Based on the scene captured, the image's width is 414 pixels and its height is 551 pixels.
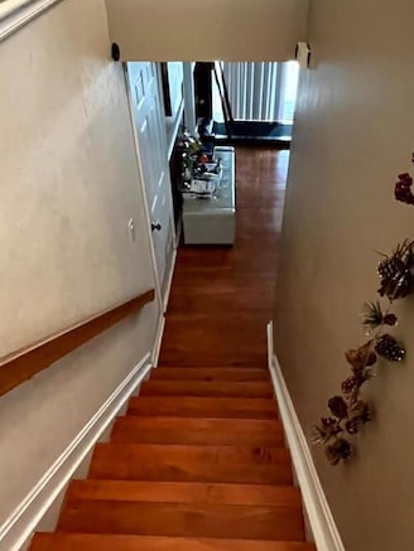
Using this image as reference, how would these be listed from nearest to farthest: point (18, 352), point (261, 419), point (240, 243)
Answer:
point (18, 352) → point (261, 419) → point (240, 243)

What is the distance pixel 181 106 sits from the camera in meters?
5.35

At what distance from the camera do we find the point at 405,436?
0.92 m

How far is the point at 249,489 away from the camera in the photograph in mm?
1803

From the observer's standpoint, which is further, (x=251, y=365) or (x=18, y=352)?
(x=251, y=365)

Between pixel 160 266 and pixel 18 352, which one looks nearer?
pixel 18 352

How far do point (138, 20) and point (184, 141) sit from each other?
289cm

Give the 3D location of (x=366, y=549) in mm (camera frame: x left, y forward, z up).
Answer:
(-347, 1136, -592)

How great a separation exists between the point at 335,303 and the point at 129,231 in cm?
152

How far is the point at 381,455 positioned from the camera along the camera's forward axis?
105cm

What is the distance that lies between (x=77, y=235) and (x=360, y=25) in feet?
3.72

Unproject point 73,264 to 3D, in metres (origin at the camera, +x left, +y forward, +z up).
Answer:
(0.46, 1.84, 0.04)

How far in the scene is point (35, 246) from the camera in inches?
58.0

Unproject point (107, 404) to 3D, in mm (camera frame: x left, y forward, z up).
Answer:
(446, 2401, -581)

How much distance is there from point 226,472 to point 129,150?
1.67 metres

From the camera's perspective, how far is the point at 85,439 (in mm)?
2039

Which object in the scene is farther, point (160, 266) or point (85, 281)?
point (160, 266)

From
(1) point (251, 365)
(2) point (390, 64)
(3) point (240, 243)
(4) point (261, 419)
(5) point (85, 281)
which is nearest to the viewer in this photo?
(2) point (390, 64)

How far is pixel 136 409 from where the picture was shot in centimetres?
280

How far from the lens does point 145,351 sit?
11.1 ft

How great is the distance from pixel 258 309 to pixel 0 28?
338 cm

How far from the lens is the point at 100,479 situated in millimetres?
1945

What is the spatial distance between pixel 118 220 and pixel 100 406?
2.83 ft
